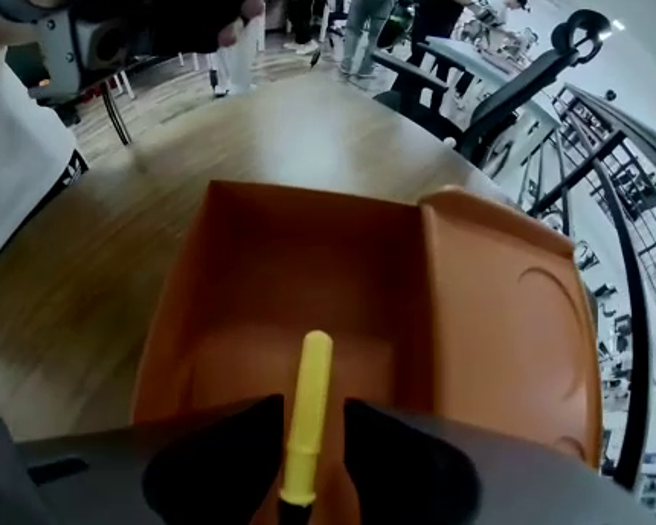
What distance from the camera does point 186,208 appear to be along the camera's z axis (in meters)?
0.163

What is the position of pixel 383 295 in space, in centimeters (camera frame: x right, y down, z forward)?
(3.8, 2.2, 15.2)

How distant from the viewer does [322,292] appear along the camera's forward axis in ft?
0.483

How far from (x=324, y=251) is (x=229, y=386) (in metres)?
0.106

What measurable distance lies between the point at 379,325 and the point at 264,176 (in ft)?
0.494

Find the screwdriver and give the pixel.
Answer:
[302,411]

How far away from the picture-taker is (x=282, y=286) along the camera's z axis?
145 millimetres

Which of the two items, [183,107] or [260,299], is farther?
[183,107]

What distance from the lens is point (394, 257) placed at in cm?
16.5

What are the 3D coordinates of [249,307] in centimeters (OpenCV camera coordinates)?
(-4.9, 2.7, 13.6)

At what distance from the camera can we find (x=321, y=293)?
146mm

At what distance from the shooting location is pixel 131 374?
0.339 feet

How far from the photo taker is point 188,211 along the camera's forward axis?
0.532 feet

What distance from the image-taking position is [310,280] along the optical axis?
0.491 ft

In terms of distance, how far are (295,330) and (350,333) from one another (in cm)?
3.4
